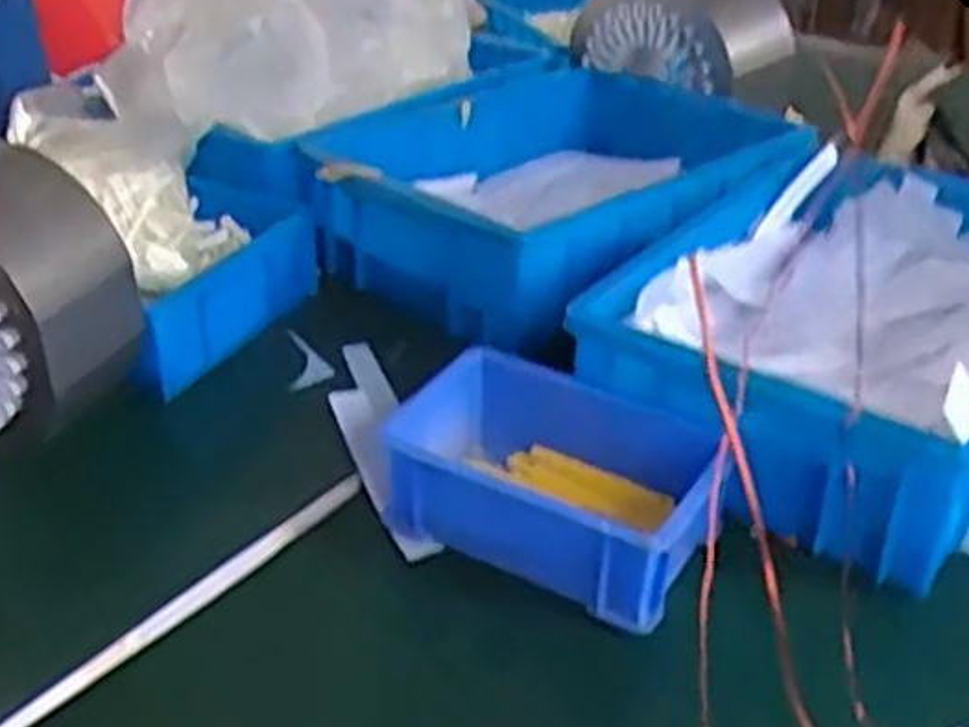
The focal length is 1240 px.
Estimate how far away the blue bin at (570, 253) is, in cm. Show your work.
Edges: (319, 254), (811, 137)
Physical size ≈ 32.6 cm
Size in pixels = √((811 - 319)² + (254 - 137)²) = 506 px
Depth = focal length × physical size / size in pixels = 1240 × 32.6 / 506 = 79.9 cm
